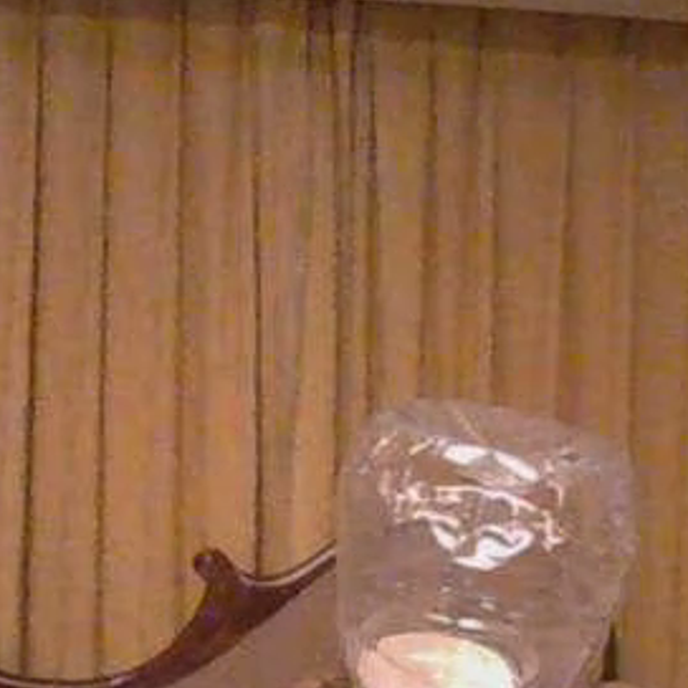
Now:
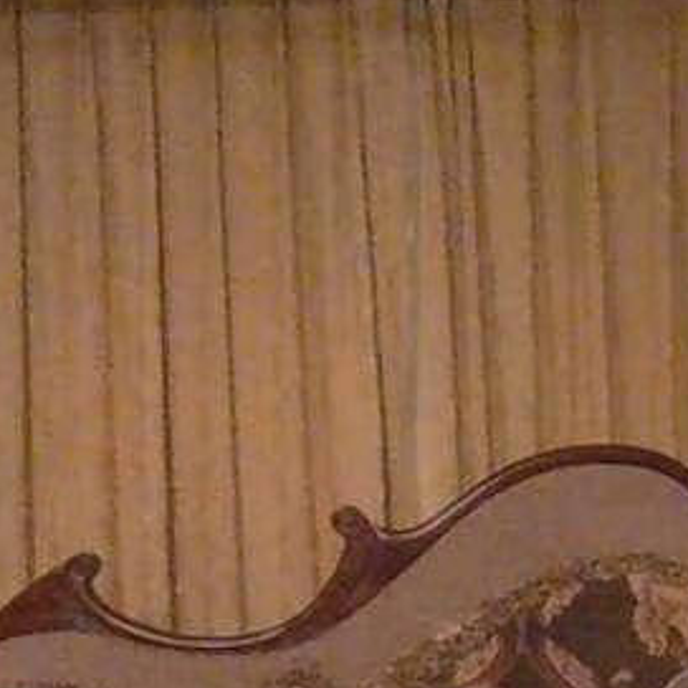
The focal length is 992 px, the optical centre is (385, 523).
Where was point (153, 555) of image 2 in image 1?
[4, 584]
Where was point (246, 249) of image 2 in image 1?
[127, 269]
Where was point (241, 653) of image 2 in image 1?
out of view
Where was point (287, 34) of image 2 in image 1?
[184, 53]
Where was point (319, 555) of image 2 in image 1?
[182, 596]
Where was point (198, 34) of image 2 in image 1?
[90, 43]
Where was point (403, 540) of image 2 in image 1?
[270, 586]
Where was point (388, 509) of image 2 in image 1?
[258, 553]
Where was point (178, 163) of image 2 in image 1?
[60, 174]
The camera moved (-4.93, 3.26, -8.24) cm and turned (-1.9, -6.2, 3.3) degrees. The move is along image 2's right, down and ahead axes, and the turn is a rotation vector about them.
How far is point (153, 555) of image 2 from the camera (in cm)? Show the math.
In image 1: (4, 584)
Lens distortion: small
With the camera's turn undone = (4, 584) rotated by (1.9, 6.2, -3.3) degrees = (126, 568)
Shift in x = 126 − 153 = -27 px
Pixels from centre = 126 − 385 = -259 px
Depth = (focal length × move right − pixels from centre × move ahead) / shift = (992 × (-4.93) − (-259) × (-8.24)) / (-27) = (-4890.56 − 2134.16) / (-27) = -7024.72 / (-27) = 260.2 cm
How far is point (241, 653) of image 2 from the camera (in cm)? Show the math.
In image 1: out of view, so can't triangulate
Depth ≈ 202.1 cm
